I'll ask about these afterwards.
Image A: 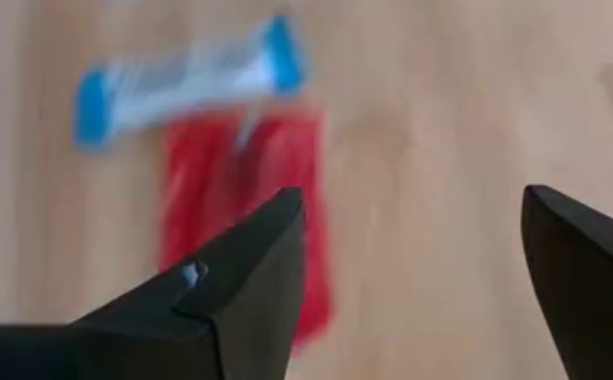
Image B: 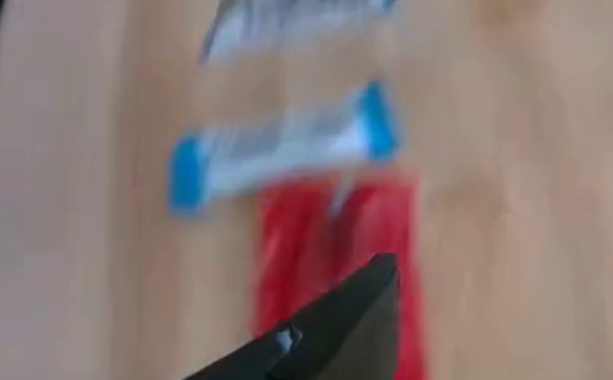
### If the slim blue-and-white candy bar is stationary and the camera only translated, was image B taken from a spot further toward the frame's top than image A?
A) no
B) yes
B) yes

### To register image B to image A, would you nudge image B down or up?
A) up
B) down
A) up

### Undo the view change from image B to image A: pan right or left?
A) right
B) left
B) left

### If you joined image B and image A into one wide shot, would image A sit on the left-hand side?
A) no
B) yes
A) no

